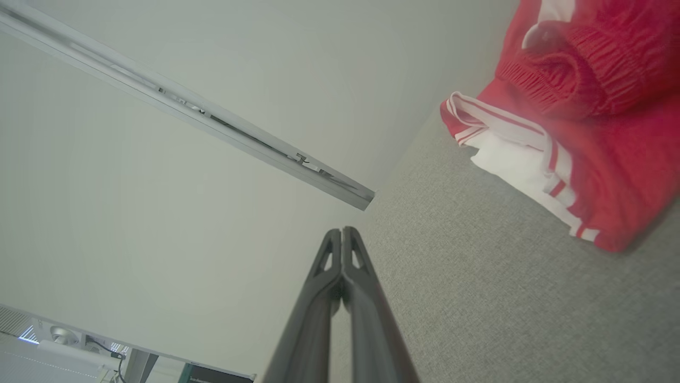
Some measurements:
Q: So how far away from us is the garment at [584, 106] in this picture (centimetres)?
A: 16.8
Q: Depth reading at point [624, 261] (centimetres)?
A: 13.2
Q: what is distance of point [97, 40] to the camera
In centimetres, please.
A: 58.6
